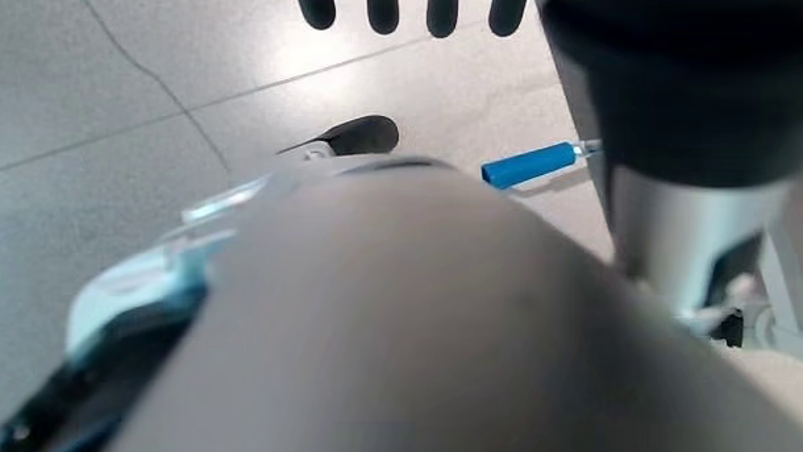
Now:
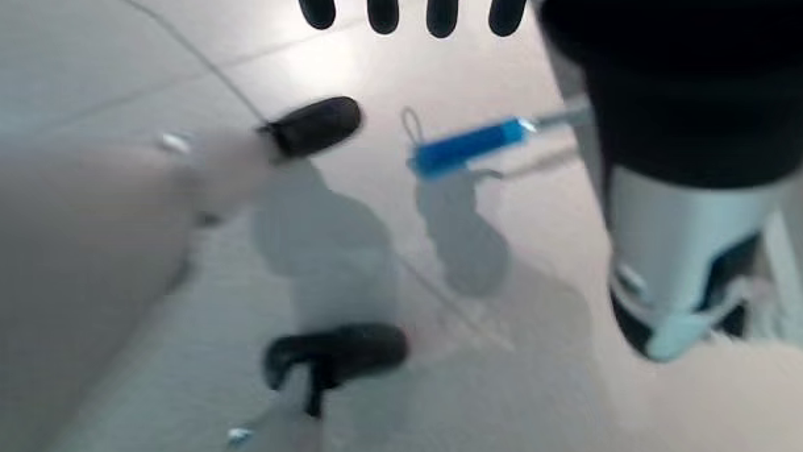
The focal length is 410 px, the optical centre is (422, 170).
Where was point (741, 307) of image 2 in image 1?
[736, 316]
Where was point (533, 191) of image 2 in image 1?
[548, 208]
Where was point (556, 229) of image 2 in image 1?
hidden
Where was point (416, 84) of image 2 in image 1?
[445, 109]
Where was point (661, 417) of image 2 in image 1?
hidden
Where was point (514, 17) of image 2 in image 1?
on the gripper
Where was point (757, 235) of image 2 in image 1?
on the gripper
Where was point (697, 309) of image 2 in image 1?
on the gripper
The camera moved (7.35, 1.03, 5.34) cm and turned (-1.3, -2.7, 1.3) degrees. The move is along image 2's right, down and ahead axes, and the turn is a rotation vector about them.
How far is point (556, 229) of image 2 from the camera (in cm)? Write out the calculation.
Match in image 1: hidden, so can't triangulate
Estimated depth ≈ 62.6 cm
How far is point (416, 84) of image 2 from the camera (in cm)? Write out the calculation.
Match in image 1: (445, 109)
Lens distortion: small
With the camera's turn undone = (445, 109) rotated by (1.3, 2.7, -1.3) degrees = (463, 98)
Parallax in x = 463 - 416 = 47 px
Pixels from centre = 463 - 422 = 41 px
Depth = (focal length * move right - pixels from centre * move ahead) / parallax = (410 * 7.35 - 41 * 5.34) / 47 = (3013.5 - 218.94) / 47 = 2794.56 / 47 = 59.5 cm
